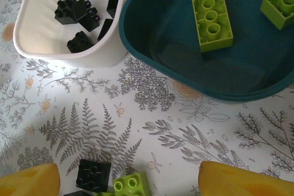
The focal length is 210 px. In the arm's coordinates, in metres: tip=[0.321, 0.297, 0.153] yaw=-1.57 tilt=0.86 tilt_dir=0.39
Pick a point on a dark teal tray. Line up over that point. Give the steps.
Dark teal tray: at (251, 63)
Spot straight below the gripper: (181, 168)
Gap right in the image ~ 0.083 m
Gap up in the image ~ 0.099 m
Image right, in the arm's axes = (cos(yaw), sin(yaw)) = (cos(-1.57), sin(-1.57)) = (0.001, -1.000)
Image up, in the arm's axes = (-sin(yaw), cos(yaw)) = (1.000, 0.001)
Move = gap right * image right + gap up * image up = 0.083 * (0.001, -1.000) + 0.099 * (1.000, 0.001) = (0.099, -0.083) m
New position = tip + move = (0.321, 0.297) + (0.099, -0.083) = (0.420, 0.214) m
Distance to move = sqrt(0.099**2 + (-0.083)**2) = 0.129 m
Lined up already (within 0.02 m)? 0.129 >= 0.02, so no
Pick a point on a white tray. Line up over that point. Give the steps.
White tray: at (62, 57)
Spot straight below the gripper: (181, 168)
Gap right in the image ~ -0.107 m
Gap up in the image ~ 0.119 m
Image right, in the arm's axes = (cos(yaw), sin(yaw)) = (cos(-1.57), sin(-1.57)) = (0.001, -1.000)
Image up, in the arm's axes = (-sin(yaw), cos(yaw)) = (1.000, 0.001)
Move = gap right * image right + gap up * image up = -0.107 * (0.001, -1.000) + 0.119 * (1.000, 0.001) = (0.119, 0.107) m
New position = tip + move = (0.321, 0.297) + (0.119, 0.107) = (0.440, 0.404) m
Distance to move = sqrt(0.119**2 + 0.107**2) = 0.160 m
Lined up already (within 0.02 m)? 0.160 >= 0.02, so no
